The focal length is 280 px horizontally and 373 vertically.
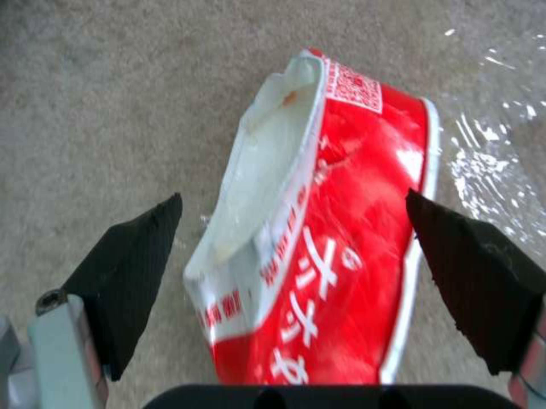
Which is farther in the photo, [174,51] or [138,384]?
[174,51]

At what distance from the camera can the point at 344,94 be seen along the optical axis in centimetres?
13.7

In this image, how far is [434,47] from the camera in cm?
16.9

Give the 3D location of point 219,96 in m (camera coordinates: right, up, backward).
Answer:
(-0.033, 0.048, -0.163)

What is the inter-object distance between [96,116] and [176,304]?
3.78 inches

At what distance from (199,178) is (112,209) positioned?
1.91 inches

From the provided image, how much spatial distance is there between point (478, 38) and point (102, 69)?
23.0 cm

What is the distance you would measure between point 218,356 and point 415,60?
0.547ft

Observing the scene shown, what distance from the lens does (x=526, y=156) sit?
6.14 inches

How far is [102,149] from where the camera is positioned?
0.512ft

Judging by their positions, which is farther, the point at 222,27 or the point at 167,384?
the point at 222,27

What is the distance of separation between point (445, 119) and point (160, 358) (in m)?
0.184

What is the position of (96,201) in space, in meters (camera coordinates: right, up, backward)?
(-0.098, 0.001, -0.151)

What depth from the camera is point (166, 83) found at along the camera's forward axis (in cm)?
16.4

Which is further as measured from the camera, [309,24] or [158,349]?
[309,24]

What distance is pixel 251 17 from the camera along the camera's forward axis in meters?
0.173

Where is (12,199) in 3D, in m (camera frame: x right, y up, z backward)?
(-0.144, 0.002, -0.150)

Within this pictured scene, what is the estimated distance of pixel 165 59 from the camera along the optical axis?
0.167 meters

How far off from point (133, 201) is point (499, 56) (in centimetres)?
22.4

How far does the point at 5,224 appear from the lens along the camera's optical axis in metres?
0.148

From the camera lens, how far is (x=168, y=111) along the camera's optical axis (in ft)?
0.527
